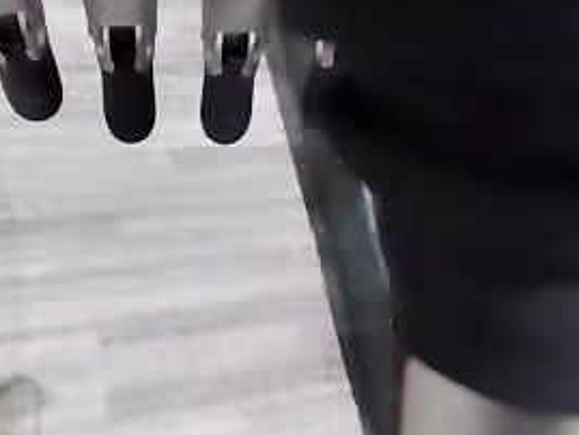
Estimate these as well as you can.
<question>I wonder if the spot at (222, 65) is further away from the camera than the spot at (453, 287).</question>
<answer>yes</answer>
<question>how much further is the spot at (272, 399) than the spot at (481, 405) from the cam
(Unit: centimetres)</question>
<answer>55.0 centimetres</answer>
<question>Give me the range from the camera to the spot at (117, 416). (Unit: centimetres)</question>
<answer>56.0 centimetres</answer>
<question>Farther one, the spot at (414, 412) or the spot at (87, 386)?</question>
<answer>the spot at (87, 386)</answer>
